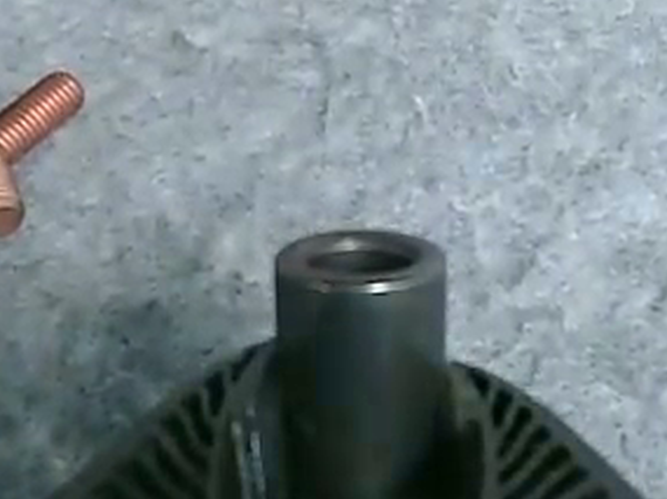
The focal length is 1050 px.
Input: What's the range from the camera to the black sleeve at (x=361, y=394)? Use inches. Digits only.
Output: 4.6
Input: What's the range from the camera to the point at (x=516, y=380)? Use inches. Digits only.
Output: 7.6
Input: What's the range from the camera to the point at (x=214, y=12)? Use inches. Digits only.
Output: 9.5
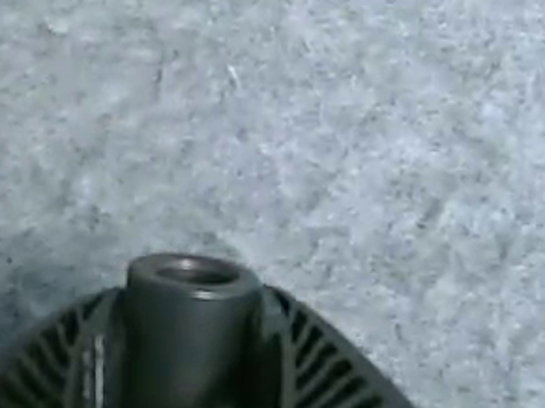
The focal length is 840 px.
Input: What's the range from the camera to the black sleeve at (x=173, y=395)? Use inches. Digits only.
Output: 4.7
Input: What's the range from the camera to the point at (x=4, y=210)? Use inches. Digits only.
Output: 8.0
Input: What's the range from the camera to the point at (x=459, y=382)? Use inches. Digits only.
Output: 7.5
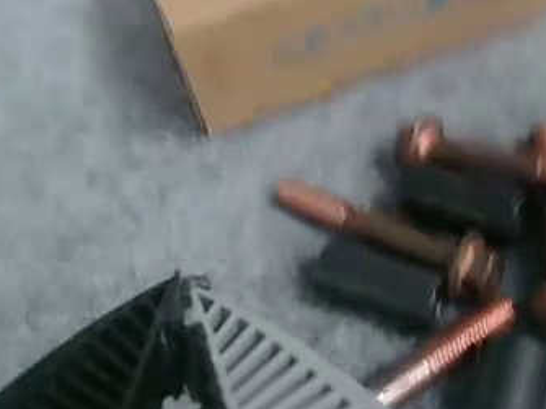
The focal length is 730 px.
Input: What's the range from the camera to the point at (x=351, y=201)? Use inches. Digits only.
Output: 9.4
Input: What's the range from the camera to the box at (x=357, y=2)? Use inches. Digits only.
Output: 9.5
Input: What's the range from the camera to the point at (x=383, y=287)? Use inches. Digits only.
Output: 7.9
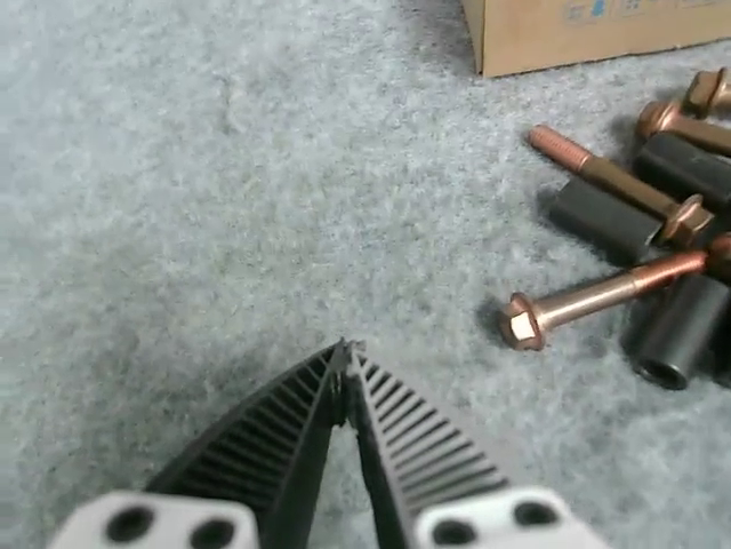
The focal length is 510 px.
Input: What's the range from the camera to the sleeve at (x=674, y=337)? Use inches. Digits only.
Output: 6.1
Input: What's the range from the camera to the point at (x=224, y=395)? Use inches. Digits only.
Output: 7.3
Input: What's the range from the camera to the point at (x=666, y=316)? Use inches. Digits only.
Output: 6.4
